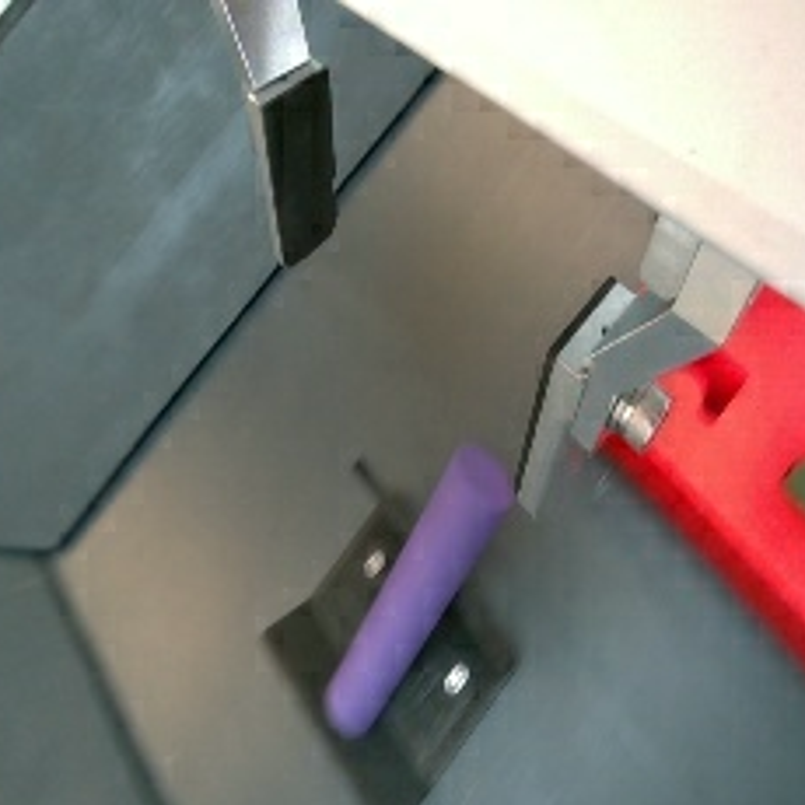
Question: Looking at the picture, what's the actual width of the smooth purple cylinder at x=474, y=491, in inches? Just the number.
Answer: 1.2

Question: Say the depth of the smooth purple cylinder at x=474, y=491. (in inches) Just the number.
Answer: 9.8

